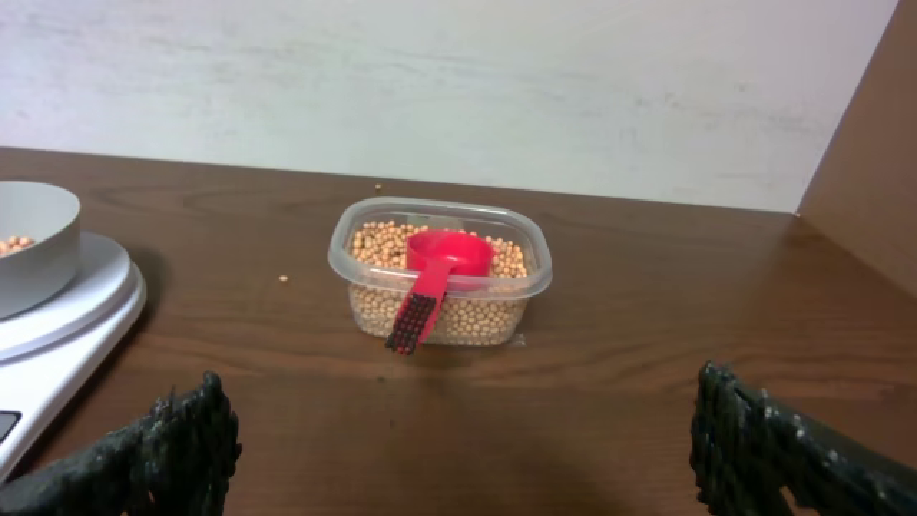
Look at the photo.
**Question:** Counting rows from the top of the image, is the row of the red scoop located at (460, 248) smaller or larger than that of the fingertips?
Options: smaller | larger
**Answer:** smaller

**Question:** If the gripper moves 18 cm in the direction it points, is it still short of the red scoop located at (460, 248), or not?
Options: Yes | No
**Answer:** Yes

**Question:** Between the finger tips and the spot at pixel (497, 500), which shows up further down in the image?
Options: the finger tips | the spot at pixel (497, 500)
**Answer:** the spot at pixel (497, 500)

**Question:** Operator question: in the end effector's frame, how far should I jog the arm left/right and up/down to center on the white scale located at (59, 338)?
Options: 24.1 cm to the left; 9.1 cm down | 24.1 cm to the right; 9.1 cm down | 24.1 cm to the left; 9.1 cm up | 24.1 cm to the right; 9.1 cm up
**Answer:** 24.1 cm to the left; 9.1 cm down

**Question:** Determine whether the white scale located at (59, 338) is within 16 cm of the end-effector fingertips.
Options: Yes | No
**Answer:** No

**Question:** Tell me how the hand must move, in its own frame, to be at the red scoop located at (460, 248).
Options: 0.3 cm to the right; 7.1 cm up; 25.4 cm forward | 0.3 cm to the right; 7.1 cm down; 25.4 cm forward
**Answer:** 0.3 cm to the right; 7.1 cm down; 25.4 cm forward

